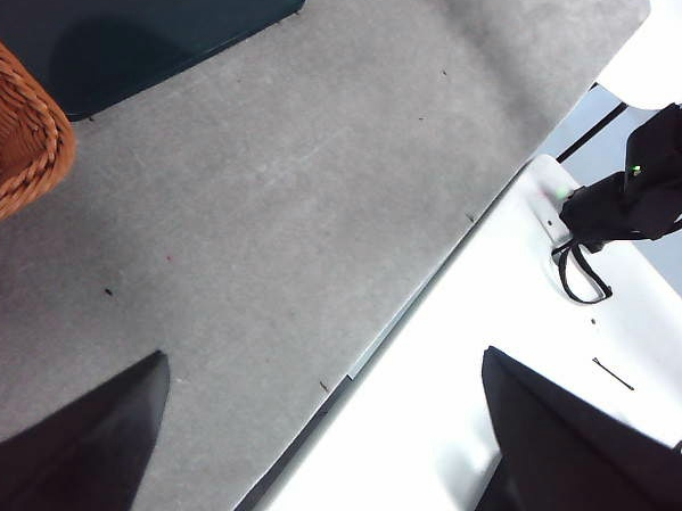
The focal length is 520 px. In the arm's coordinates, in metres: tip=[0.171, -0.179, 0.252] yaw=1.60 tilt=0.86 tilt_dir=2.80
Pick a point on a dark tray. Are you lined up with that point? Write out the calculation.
Dark tray: pixel (99, 32)
Going straight down, the gripper lands at: (185, 435)
Gap right in the picture ≈ -0.093 m
Gap up in the picture ≈ 0.271 m
Picture right, in the arm's axes = (cos(yaw), sin(yaw)) = (cos(1.60), sin(1.60)) = (-0.029, 1.000)
Picture up, in the arm's axes = (-sin(yaw), cos(yaw)) = (-1.000, -0.029)
Move = gap right · picture right + gap up · picture up = -0.093 · (-0.029, 1.000) + 0.271 · (-1.000, -0.029) = (-0.268, -0.101) m
New position = tip + move = (0.171, -0.179) + (-0.268, -0.101) = (-0.097, -0.280) m
Distance to move = √((-0.268)² + (-0.101)²) = 0.286 m
Lined up (within 0.02 m)? 0.286 ≥ 0.02, so no
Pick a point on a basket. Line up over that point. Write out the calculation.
Basket: pixel (14, 136)
Going straight down, the gripper lands at: (185, 435)
Gap right in the picture ≈ -0.120 m
Gap up in the picture ≈ 0.155 m
Picture right, in the arm's axes = (cos(yaw), sin(yaw)) = (cos(1.60), sin(1.60)) = (-0.029, 1.000)
Picture up, in the arm's axes = (-sin(yaw), cos(yaw)) = (-1.000, -0.029)
Move = gap right · picture right + gap up · picture up = -0.120 · (-0.029, 1.000) + 0.155 · (-1.000, -0.029) = (-0.152, -0.124) m
New position = tip + move = (0.171, -0.179) + (-0.152, -0.124) = (0.019, -0.303) m
Distance to move = √((-0.152)² + (-0.124)²) = 0.196 m
Lined up before moving (within 0.02 m)? 0.196 ≥ 0.02, so no
